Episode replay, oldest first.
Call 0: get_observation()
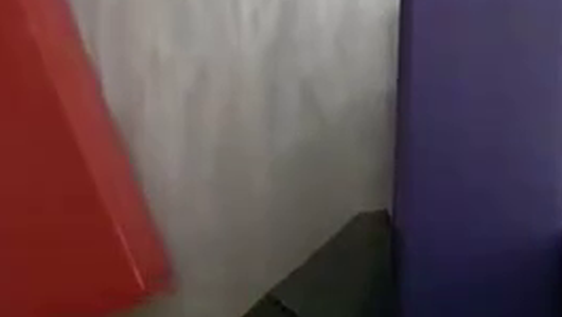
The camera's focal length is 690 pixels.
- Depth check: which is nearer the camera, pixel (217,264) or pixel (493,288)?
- pixel (493,288)
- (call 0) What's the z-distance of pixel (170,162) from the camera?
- 4.7 inches
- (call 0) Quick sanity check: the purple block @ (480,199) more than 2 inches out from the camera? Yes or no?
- yes
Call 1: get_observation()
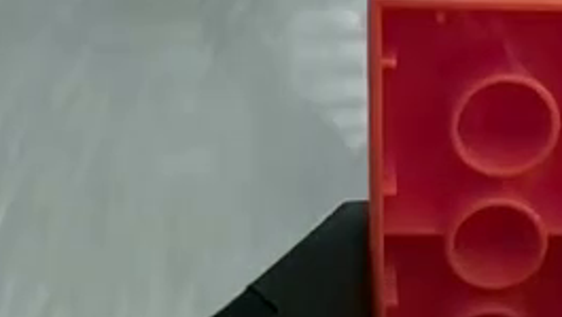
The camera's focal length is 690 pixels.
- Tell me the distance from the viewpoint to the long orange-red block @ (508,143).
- 3.0 inches
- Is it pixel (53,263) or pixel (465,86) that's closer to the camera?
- pixel (465,86)
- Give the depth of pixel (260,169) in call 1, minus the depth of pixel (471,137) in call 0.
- 6.7 inches
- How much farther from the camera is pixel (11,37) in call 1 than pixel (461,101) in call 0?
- 8.0 inches
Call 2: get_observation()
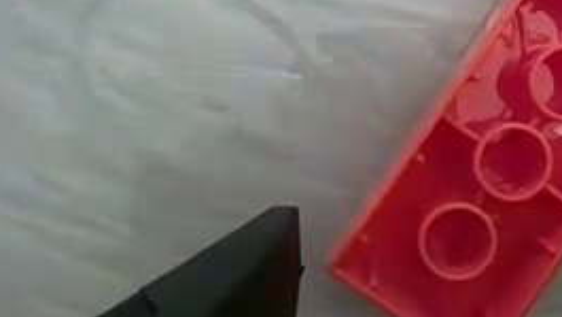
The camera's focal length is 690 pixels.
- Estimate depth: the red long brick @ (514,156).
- 4.4 inches
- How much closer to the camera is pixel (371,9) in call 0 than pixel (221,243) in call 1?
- 5.3 inches
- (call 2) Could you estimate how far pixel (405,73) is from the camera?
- 5.4 inches
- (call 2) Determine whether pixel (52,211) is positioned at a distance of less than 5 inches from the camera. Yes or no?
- no
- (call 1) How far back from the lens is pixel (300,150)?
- 10.4 inches
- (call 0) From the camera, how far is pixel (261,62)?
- 4.6 inches
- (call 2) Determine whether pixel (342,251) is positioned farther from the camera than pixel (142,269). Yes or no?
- no
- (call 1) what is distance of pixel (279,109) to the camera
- 10.7 inches
